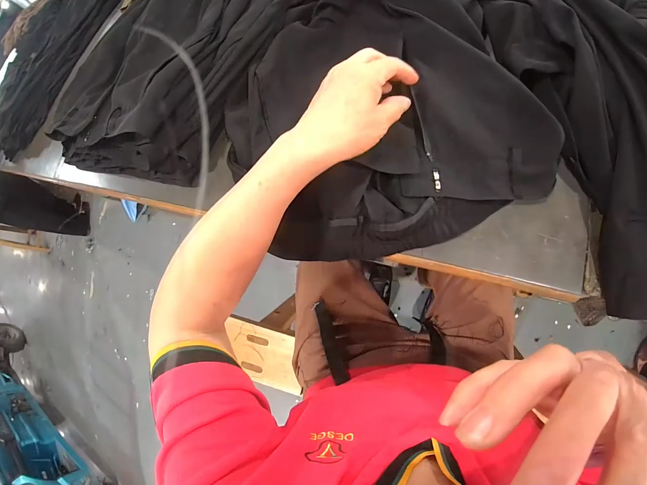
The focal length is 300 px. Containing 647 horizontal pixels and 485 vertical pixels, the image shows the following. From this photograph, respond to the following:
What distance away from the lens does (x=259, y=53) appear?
326 mm

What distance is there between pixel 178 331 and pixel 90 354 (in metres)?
1.908

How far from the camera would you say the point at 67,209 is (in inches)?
65.12

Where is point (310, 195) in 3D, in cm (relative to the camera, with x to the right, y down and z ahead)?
(-1.2, -4.5, 28.3)

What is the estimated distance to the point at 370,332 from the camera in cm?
46.5

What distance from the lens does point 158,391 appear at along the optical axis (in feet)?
0.586

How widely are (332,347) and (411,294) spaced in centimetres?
72.3

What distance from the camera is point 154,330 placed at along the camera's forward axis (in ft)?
0.717

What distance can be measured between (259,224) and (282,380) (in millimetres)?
461

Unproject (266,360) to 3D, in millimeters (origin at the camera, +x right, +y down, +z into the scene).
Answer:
(-126, 254, 601)

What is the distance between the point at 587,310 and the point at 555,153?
0.206m

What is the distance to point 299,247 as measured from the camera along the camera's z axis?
305 millimetres

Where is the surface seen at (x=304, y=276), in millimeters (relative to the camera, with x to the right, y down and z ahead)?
(-39, 68, 598)

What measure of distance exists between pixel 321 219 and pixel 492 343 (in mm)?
352

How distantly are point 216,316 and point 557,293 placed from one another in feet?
1.145

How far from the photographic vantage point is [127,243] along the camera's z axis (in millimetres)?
1412

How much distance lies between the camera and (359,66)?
19.9 cm

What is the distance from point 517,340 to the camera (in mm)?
958
